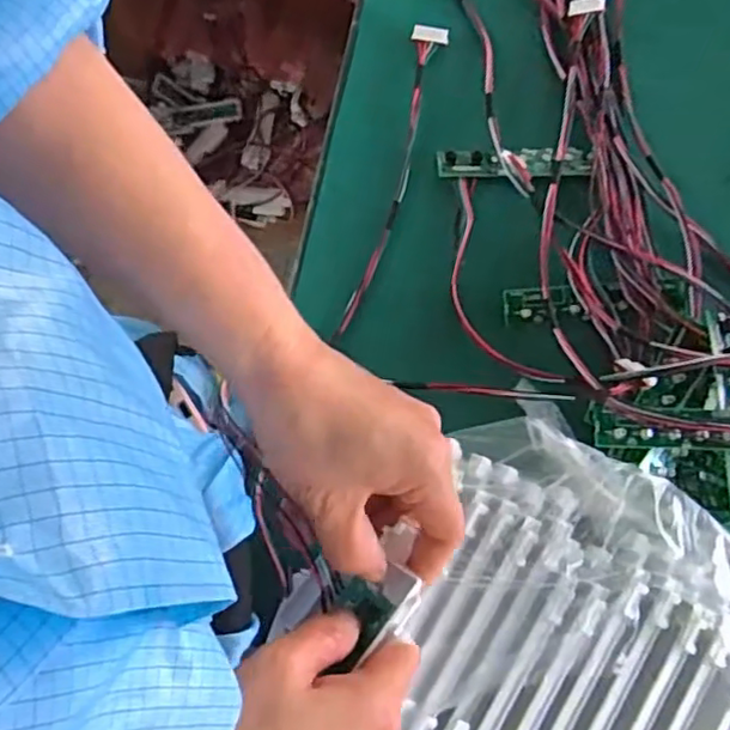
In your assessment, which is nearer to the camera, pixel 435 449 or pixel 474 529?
pixel 435 449

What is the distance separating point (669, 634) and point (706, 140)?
1.145ft

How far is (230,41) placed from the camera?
51.13 inches

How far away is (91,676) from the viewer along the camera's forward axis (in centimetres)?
18.2

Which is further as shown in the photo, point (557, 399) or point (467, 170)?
point (467, 170)

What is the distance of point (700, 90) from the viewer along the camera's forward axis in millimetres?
548

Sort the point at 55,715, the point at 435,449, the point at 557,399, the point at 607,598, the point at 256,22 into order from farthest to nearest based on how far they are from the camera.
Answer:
1. the point at 256,22
2. the point at 557,399
3. the point at 607,598
4. the point at 435,449
5. the point at 55,715

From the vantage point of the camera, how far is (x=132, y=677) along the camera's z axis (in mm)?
208

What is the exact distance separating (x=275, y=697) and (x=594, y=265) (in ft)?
1.099

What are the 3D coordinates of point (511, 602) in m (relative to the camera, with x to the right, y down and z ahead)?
(0.076, 0.124, 0.381)

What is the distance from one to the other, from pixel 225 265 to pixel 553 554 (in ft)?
0.783

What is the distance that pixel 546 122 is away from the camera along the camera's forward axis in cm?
50.9

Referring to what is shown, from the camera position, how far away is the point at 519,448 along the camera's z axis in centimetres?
41.2

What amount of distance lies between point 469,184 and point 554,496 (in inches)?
8.53

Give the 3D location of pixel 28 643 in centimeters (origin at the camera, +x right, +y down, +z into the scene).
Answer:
(-7.2, 5.9, 15.6)

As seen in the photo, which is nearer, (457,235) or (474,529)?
(474,529)

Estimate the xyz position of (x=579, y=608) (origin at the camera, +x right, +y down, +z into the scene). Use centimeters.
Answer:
(11.4, 12.9, 38.7)

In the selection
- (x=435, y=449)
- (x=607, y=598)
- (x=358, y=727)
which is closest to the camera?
(x=358, y=727)

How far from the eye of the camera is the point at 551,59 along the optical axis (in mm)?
516

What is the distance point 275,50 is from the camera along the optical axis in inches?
50.81

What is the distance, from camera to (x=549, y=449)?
401 mm

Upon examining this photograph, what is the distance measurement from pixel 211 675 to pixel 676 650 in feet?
0.900

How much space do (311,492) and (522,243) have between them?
10.16 inches
